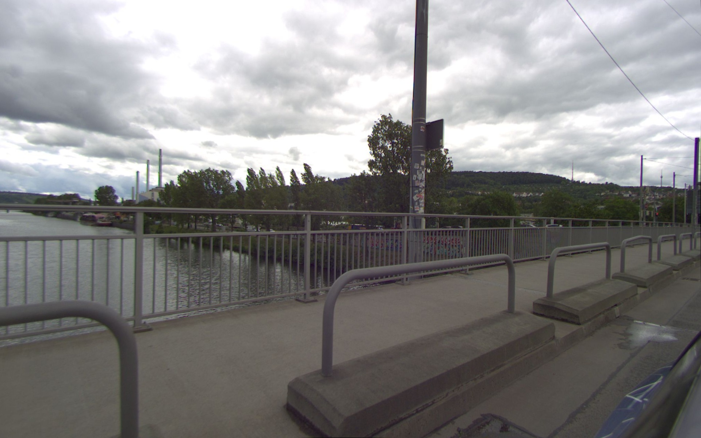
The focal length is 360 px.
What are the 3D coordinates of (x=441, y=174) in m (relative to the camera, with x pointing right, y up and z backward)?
(16.77, 6.78, -63.29)

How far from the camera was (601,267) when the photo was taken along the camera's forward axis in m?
9.43

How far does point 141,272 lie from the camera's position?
3950 mm

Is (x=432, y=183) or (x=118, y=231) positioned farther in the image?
(x=432, y=183)

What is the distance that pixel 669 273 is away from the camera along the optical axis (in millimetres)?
8749

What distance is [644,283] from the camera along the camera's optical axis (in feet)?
24.6

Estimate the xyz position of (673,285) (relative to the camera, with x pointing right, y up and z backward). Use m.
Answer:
(7.47, -1.55, -8.25)

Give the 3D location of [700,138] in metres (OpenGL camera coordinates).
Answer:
(37.22, 7.75, -38.01)

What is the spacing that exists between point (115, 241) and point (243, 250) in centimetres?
146

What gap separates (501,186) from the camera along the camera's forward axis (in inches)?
2135

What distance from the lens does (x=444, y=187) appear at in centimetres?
6587

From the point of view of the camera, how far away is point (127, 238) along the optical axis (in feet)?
12.9

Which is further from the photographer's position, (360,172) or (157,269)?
(360,172)

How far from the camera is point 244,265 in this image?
480 cm

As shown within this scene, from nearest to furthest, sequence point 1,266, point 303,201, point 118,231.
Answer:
1. point 1,266
2. point 118,231
3. point 303,201

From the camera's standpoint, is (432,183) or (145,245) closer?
(145,245)

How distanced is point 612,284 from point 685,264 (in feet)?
21.4

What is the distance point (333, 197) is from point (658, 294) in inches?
2871

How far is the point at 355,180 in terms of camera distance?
72948 millimetres

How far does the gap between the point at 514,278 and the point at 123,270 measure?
716 cm

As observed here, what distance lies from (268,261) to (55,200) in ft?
8.04

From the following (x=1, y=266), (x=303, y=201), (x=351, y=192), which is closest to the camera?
(x=1, y=266)

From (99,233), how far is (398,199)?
57831mm
